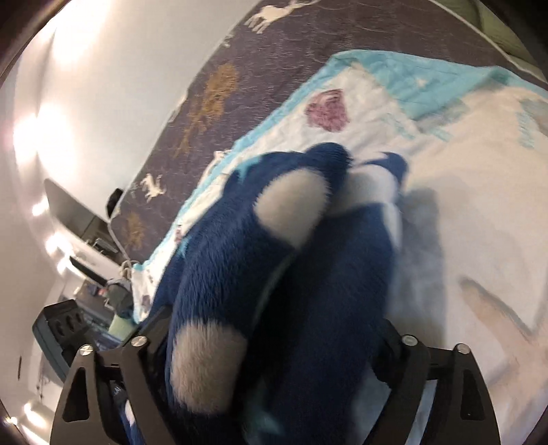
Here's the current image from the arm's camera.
<question>what depth is point column 336, row 102 at</question>
<answer>0.317 m.</answer>
<question>Check the photo: how much farther is point column 166, row 238 than point column 332, row 81?</question>
<answer>0.459 m.</answer>
<question>Which is further into the scene, point column 427, row 160 or point column 308, row 71?</question>
<answer>Point column 308, row 71.</answer>
<question>Which sits further from the lens, point column 184, row 164 or point column 368, row 113?</question>
<answer>Point column 184, row 164.</answer>
<question>So how far is point column 308, row 71 from point column 336, row 102?</question>
<answer>0.135 m.</answer>
<question>How far does point column 166, row 238 sit from point column 184, row 164?</question>
<answer>0.298 m.</answer>
